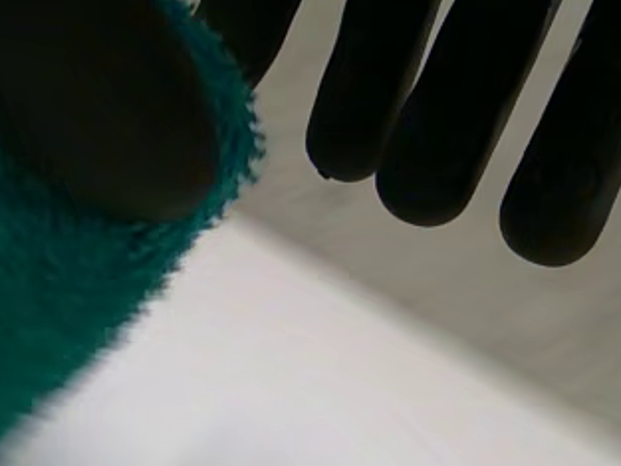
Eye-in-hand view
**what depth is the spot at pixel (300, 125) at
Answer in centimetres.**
about 70.6 cm

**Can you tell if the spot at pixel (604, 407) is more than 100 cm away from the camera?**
no

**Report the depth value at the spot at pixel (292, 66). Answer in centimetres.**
about 69.6 cm

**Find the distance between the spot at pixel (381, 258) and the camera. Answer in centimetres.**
about 71.1 cm

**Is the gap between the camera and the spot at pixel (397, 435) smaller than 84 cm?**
yes

